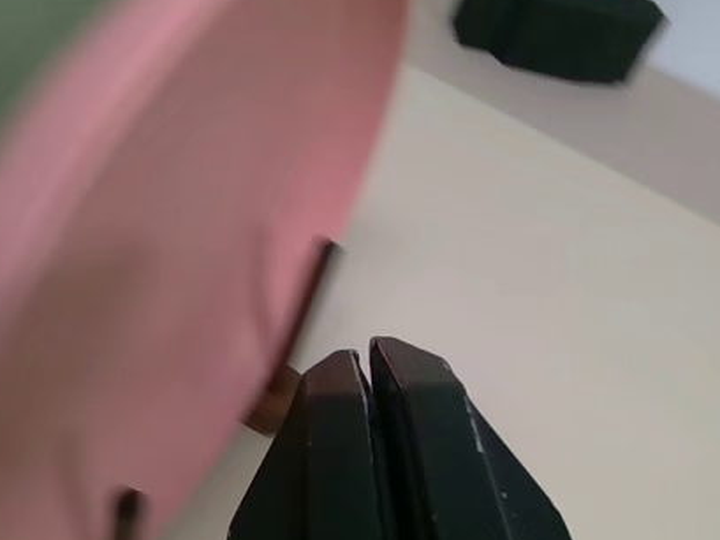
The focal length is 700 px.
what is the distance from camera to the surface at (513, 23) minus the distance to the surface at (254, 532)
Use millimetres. The surface at (513, 23) is farther by 455mm.
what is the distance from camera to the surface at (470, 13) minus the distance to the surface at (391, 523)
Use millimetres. The surface at (470, 13) is farther by 453mm.
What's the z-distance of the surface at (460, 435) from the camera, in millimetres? The surface at (460, 435) sits about 70mm away.
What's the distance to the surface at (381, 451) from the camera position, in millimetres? Approximately 77mm.
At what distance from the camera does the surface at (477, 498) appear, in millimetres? I'd estimate 64mm.
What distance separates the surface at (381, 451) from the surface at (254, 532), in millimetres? 19mm
